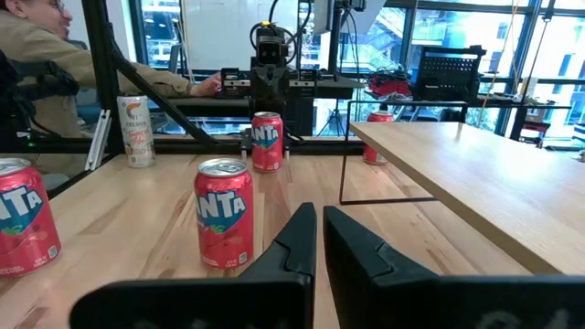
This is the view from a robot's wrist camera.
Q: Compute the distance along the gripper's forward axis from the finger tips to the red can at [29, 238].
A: Roughly 17.7 cm ahead of the tips.
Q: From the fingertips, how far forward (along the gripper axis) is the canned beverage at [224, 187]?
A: 18.7 cm or so.
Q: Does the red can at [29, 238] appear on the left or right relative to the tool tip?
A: Left, that's it.
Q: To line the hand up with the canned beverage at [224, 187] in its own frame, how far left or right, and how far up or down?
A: Move the gripper 8.8 cm to the left and 7.7 cm down.
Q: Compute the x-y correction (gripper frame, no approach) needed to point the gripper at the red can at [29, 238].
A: The alignment correction needed for the red can at [29, 238] in the gripper's own frame is 30.5 cm to the left and 13.3 cm down.
